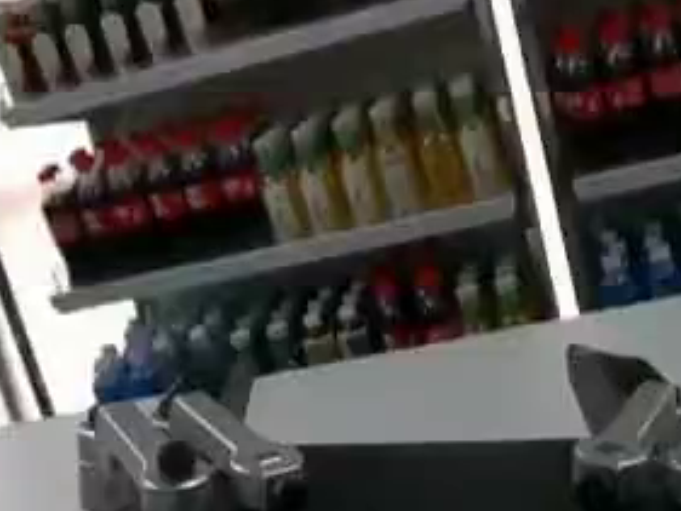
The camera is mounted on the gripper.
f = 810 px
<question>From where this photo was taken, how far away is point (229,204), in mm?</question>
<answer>1451mm</answer>
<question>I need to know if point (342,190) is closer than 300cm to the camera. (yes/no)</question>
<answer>yes</answer>
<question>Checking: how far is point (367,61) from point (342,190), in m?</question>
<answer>0.364m</answer>
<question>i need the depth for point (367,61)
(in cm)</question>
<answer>162.8cm</answer>
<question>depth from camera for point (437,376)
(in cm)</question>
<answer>58.1cm</answer>
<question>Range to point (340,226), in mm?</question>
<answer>1412mm</answer>
